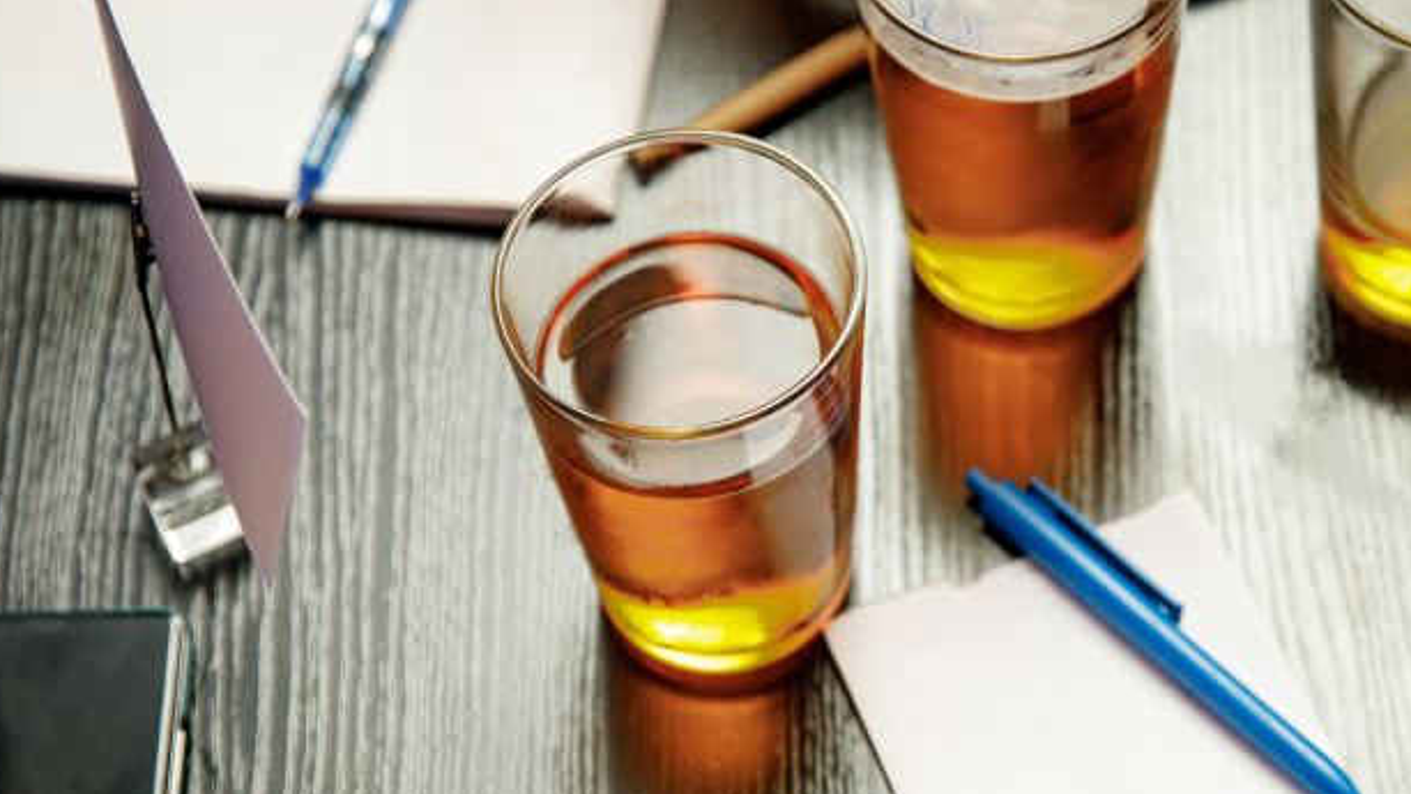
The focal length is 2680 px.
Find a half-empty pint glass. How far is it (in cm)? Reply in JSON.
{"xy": [693, 390], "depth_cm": 65.4}
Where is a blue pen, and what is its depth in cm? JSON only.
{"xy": [1152, 627], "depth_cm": 67.6}
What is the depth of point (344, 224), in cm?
75.8
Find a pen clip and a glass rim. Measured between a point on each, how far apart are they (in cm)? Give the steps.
Pen clip: at (1103, 551), depth ~ 69.0 cm
Glass rim: at (721, 424), depth ~ 59.5 cm
Gap across the image ~ 9.5 cm
Depth gap = 69.0 - 59.5 = 9.5 cm
Distance = sqrt(gap across the image**2 + depth gap**2) = sqrt(9.5**2 + 9.5**2) = 13.4 cm
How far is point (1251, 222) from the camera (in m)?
0.756
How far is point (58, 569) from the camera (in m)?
0.700
